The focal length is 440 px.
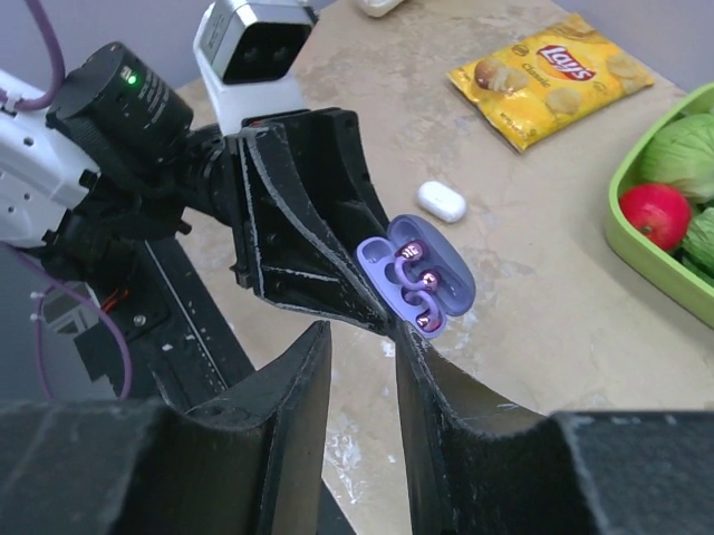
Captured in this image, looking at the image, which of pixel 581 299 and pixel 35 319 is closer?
pixel 581 299

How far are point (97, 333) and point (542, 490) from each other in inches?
24.15

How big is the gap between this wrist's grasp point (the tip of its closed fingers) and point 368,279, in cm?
7.7

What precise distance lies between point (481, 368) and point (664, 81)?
50.7 cm

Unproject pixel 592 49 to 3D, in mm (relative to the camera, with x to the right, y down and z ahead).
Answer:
(334, -331, 638)

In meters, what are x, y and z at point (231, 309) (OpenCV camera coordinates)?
(-0.167, 0.044, 0.545)

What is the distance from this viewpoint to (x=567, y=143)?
599mm

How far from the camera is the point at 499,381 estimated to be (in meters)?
0.484

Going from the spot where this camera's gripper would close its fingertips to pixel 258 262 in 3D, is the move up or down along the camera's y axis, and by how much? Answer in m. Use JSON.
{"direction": "up", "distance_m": 0.024}

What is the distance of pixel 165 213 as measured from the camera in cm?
32.4

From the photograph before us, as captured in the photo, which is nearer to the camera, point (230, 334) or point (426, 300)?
point (426, 300)

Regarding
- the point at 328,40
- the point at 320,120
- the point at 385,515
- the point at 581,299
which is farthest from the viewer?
the point at 328,40

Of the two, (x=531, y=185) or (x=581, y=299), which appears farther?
(x=531, y=185)

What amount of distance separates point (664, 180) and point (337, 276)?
44.5 centimetres

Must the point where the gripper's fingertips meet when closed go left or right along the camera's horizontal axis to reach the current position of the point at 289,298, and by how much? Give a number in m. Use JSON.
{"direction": "left", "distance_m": 0.042}

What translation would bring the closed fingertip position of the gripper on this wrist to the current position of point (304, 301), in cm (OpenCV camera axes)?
(-3.3, -0.3, 9.8)

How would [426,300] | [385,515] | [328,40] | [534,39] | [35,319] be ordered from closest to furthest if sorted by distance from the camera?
[426,300] → [385,515] → [35,319] → [534,39] → [328,40]

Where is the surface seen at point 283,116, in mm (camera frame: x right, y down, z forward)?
(-44, -85, 235)

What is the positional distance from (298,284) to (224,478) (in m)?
0.200

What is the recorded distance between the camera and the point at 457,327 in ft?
1.681

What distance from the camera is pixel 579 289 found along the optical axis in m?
0.517

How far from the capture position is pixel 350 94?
0.668 metres

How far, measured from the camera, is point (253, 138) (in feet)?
0.683

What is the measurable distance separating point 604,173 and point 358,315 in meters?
0.495

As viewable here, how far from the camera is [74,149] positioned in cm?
29.4

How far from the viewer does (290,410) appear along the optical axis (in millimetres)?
74

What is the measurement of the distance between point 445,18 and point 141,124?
0.629 meters
